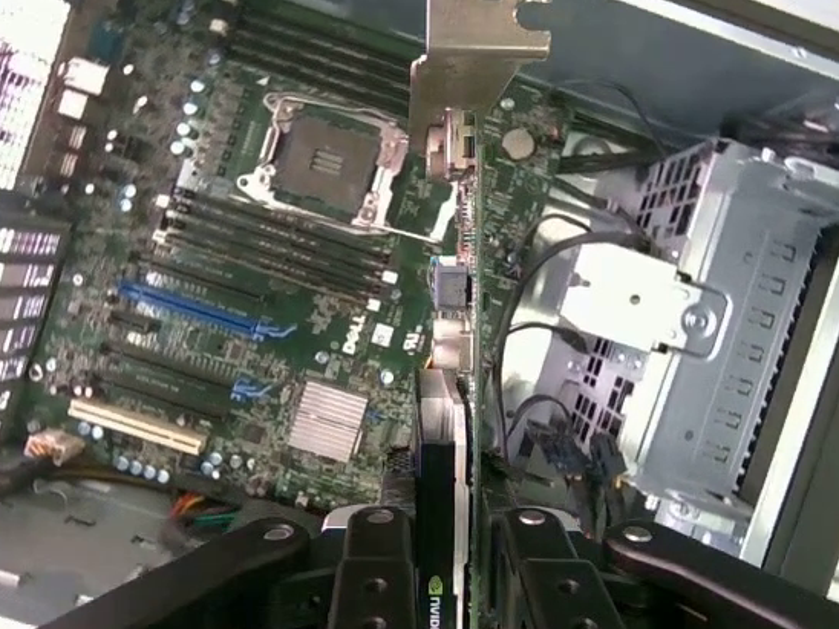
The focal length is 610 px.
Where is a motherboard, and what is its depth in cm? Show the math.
Position in the image: (236, 338)
Opposite edges: (168, 482), (322, 14)
Apparent span = sqrt((322 - 168)^2 + (482 - 14)^2) = 493 px
True span: about 31.9 cm
Depth = focal length * true span / apparent span = 610 * 31.9 / 493 = 39.5 cm
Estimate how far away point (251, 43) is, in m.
0.39
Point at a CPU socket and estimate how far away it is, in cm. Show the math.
Position in the image: (331, 159)
Opposite edges: (264, 145), (393, 176)
Apparent span = sqrt((393 - 264)^2 + (176 - 145)^2) = 133 px
True span: about 8.6 cm
Depth = focal length * true span / apparent span = 610 * 8.6 / 133 = 39.4 cm
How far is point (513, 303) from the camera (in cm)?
39.2
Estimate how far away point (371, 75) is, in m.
0.39
